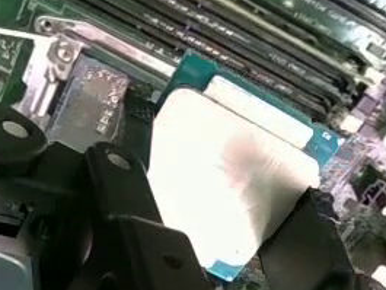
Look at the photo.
Give the depth of pixel (x=179, y=93) relative to the camera. About 13.5 centimetres.
Work out how far the cpu seen at (x=224, y=172) is from the camera's viewpoint. About 14.4 centimetres.
For this image, determine the depth of pixel (x=236, y=245). 15.5 centimetres, roughly.
Is it pixel (x=316, y=174) or pixel (x=37, y=254) that's closer to the camera? Closer: pixel (x=37, y=254)
Pixel (x=337, y=268) — depth? Roughly 12.6 centimetres from the viewpoint.
